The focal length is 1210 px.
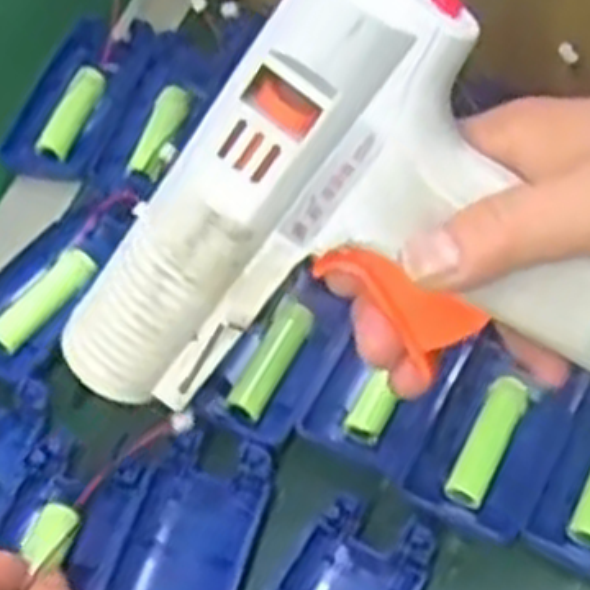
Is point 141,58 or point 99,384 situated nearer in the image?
point 99,384

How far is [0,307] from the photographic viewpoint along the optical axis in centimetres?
51.0

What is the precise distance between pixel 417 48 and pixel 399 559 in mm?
187

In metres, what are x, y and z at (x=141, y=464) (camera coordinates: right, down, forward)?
(-0.056, 0.062, 0.453)

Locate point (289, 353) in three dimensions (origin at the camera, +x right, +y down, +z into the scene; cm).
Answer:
(-0.2, 2.2, 46.9)

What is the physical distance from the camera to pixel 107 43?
1.923 feet

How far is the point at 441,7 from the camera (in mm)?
322

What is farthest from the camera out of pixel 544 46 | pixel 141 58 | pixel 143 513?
pixel 141 58

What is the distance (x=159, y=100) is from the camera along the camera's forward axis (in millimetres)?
553

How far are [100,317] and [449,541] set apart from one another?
14.6cm

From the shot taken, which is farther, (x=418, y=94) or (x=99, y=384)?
(x=99, y=384)

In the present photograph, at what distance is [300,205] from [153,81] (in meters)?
0.236

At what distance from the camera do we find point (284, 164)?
1.137 feet

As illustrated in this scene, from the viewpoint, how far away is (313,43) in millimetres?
321

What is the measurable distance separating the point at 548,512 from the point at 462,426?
0.045 m

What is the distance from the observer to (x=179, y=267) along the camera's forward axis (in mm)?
368

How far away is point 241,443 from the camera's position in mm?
451

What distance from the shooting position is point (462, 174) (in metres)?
0.339

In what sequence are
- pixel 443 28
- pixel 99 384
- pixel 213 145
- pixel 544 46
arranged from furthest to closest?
pixel 544 46
pixel 99 384
pixel 213 145
pixel 443 28

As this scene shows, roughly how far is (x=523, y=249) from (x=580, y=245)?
16mm

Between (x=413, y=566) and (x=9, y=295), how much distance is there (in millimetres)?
208

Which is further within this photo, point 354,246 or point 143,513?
point 143,513

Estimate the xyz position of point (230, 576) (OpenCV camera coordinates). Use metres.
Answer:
(-0.022, 0.098, 0.429)
